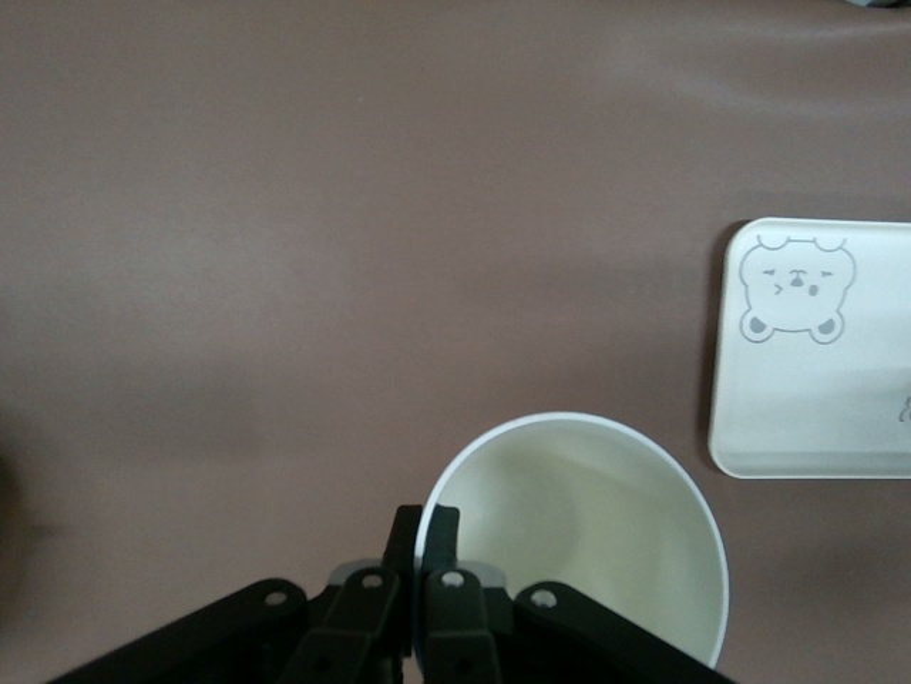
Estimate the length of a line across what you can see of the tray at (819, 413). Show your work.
Real size ≈ 22.3 cm
Edges: (809, 220), (809, 478)
Size in pixels = 478 - 220 = 258 px
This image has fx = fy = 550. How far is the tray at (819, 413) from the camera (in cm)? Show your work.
Depth = focal length * real size / size in pixels = 550 * 22.3 / 258 = 47.5 cm
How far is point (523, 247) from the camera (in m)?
0.447
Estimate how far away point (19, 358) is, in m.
0.434
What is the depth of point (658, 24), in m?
0.430
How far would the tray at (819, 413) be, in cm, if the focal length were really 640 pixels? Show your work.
Depth = focal length * real size / size in pixels = 640 * 22.3 / 258 = 55.3 cm
